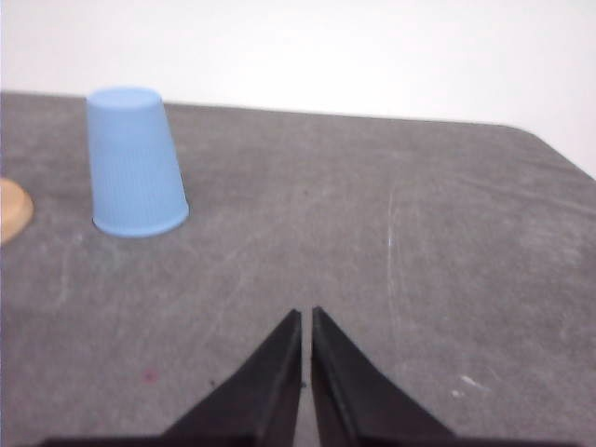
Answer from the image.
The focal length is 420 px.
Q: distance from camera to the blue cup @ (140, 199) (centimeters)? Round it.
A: From the viewpoint of this photo, the blue cup @ (140, 199) is 35 cm away.
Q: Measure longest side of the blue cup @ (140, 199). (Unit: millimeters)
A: Based on the photo, the length of the blue cup @ (140, 199) is estimated at 124 mm.
